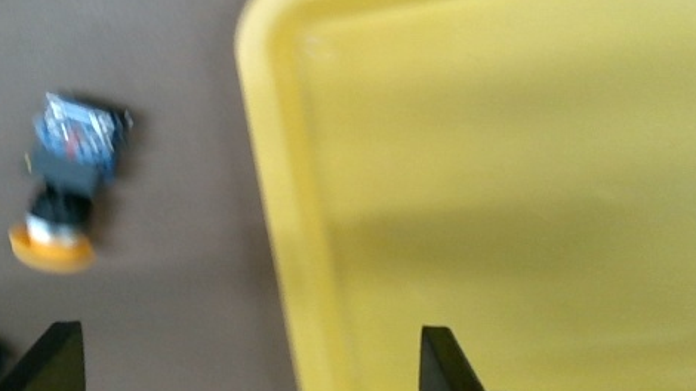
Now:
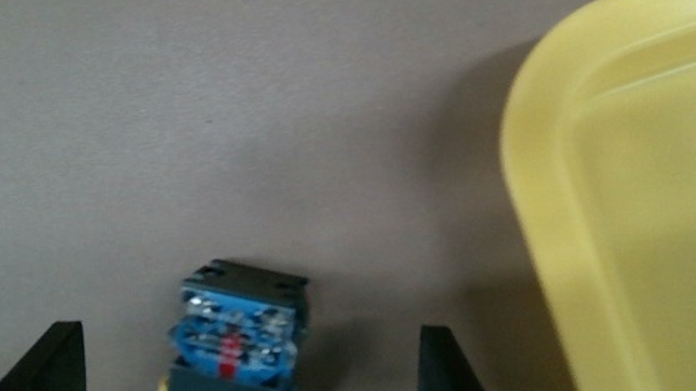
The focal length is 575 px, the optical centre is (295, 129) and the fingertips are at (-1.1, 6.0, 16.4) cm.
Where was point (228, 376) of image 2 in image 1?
[70, 159]
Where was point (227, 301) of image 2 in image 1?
[73, 111]
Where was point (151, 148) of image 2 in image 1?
[38, 13]
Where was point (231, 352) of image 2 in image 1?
[73, 145]
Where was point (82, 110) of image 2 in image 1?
out of view
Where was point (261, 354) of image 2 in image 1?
[91, 148]
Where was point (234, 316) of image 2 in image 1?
[77, 122]
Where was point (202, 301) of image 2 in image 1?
[57, 109]
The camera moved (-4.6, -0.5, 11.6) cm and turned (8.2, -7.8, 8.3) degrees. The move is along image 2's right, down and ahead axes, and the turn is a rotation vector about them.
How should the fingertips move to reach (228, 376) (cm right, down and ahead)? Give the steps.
Match in image 1: (70, 159)
Lens distortion: small
Corrected for the turn = (70, 159) rotated by (-8.2, 7.8, -8.3) degrees = (165, 266)
Disparity in y = 266 - 376 = -110 px
Pixels from centre = 266 - 129 = 137 px
Depth = (focal length · move down - pixels from centre · move ahead) / disparity = (575 · (-0.5) - 137 · 11.6) / (-110) = (-287.5 - 1589.2) / (-110) = -1876.7 / (-110) = 17.1 cm
Right of the camera = (x - centre x) · depth / focal length = (228 - 295) · 17.1 / 575 = -2.0 cm
Down from the camera = (y - centre y) · depth / focal length = (376 - 129) · 17.1 / 575 = 7.3 cm
Offset = (right, down, depth) - fingertips = (-2.0, 7.3, 17.1) - (-1.1, 6.0, 16.4) = (-0.9, 1.3, 0.7) cm
If I closed now, would that point be between the fingertips? maybe
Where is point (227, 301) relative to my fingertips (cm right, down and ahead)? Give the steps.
Match in image 1: (73, 111)
Lens distortion: small
Corrected for the turn = (73, 111) rotated by (-8.2, 7.8, -8.3) degrees = (163, 218)
Disparity in y = 218 - 301 = -83 px
Pixels from centre = 218 - 129 = 89 px
Depth = (focal length · move down - pixels from centre · move ahead) / disparity = (575 · (-0.5) - 89 · 11.6) / (-83) = (-287.5 - 1032.4) / (-83) = -1319.9 / (-83) = 15.9 cm
Right of the camera = (x - centre x) · depth / focal length = (227 - 295) · 15.9 / 575 = -1.9 cm
Down from the camera = (y - centre y) · depth / focal length = (301 - 129) · 15.9 / 575 = 4.8 cm
Offset = (right, down, depth) - fingertips = (-1.9, 4.8, 15.9) - (-1.1, 6.0, 16.4) = (-0.8, -1.2, -0.5) cm
If I closed now, would that point be between the fingertips? maybe
